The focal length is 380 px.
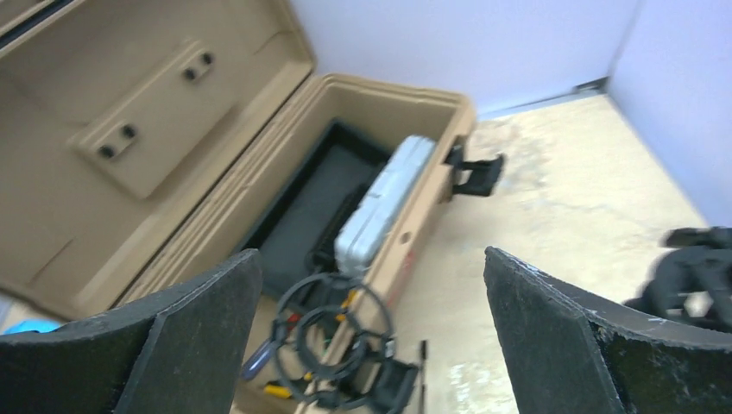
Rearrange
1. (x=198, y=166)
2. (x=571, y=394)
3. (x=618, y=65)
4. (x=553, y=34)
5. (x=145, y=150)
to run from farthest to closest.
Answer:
1. (x=618, y=65)
2. (x=553, y=34)
3. (x=198, y=166)
4. (x=145, y=150)
5. (x=571, y=394)

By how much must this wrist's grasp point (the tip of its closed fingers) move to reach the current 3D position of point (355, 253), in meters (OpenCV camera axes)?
(-0.017, 0.017, 0.254)

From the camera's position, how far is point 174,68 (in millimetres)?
399

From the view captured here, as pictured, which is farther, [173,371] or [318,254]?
[318,254]

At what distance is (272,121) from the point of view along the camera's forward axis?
1.676 ft

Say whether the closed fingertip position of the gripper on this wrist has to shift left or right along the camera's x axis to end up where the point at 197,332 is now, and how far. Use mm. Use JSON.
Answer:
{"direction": "left", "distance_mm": 44}

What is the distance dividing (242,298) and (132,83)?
0.35 metres

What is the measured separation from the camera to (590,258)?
50.7 centimetres

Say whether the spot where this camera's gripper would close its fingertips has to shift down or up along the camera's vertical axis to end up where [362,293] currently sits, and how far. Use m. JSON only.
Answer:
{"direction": "down", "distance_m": 0.044}

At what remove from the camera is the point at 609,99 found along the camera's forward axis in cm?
67.1

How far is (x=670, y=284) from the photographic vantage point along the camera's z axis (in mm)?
188

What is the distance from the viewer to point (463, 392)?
44.4 cm

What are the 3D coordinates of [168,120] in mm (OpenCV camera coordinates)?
(-222, -100, 405)

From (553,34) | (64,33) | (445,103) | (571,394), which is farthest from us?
(553,34)

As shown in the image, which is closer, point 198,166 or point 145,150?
point 145,150

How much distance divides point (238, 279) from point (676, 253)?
225mm

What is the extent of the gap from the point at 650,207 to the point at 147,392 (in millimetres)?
638

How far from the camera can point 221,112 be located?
46.1cm

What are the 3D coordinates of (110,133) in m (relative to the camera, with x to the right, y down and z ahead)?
(-0.252, -0.076, 0.357)

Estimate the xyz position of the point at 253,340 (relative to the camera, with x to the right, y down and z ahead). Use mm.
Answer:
(-167, 179, 521)

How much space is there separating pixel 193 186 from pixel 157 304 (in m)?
0.40

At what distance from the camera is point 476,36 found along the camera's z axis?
588mm

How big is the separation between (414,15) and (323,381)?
19.77 inches

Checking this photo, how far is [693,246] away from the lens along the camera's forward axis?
8.08 inches

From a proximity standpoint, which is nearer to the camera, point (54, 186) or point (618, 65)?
point (54, 186)

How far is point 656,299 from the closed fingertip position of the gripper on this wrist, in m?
0.15

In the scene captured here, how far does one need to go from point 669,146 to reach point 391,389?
0.57m
